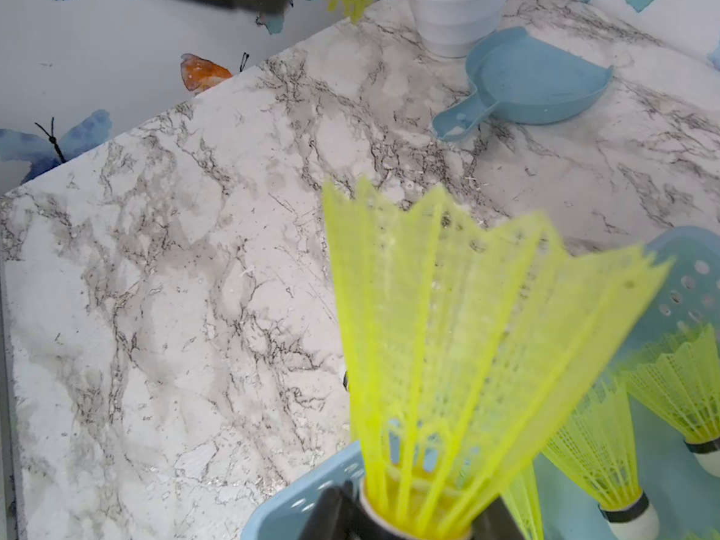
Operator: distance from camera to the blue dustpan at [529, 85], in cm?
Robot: Somewhere near 42.3 centimetres.
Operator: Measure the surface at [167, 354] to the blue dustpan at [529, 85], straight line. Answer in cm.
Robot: Close to 42.5 centimetres.
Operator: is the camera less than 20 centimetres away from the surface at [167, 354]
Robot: No
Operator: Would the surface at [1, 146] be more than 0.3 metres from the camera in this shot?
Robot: Yes
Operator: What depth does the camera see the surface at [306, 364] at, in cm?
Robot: About 32.1 centimetres.
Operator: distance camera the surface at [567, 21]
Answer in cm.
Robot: 47.4 centimetres, roughly.
